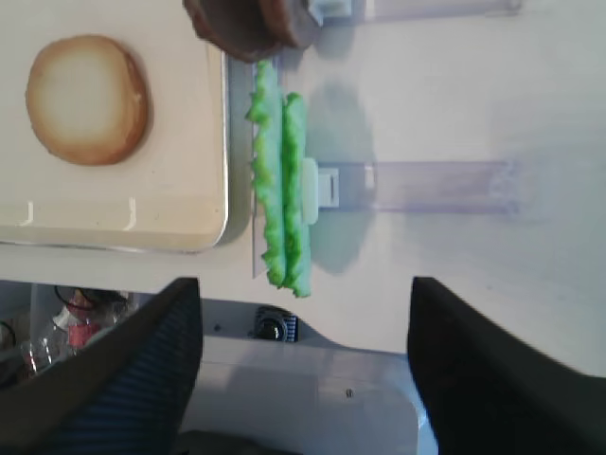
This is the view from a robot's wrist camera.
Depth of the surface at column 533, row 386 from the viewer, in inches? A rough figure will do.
About 3 inches
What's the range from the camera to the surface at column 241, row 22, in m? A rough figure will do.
About 0.26 metres
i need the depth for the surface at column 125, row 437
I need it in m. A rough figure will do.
About 0.07 metres
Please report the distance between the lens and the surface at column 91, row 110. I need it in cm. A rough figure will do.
About 33 centimetres
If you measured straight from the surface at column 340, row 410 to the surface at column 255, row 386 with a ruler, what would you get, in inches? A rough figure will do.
About 4 inches
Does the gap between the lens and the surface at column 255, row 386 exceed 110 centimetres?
Nope
